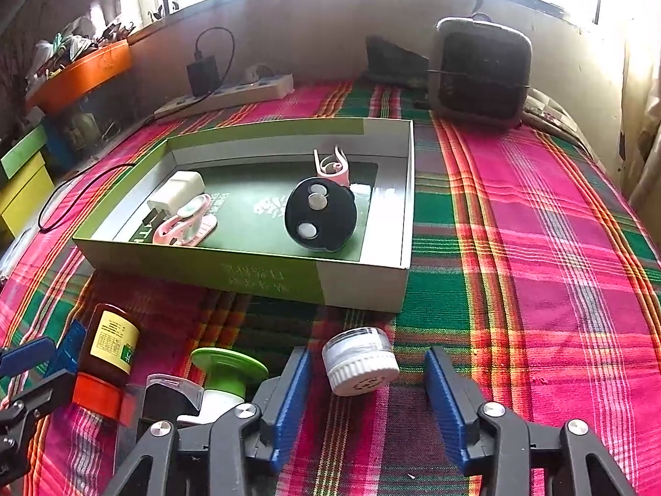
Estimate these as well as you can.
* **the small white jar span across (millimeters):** 27
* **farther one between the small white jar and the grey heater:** grey heater
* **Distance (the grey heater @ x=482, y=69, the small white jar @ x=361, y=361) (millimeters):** 323
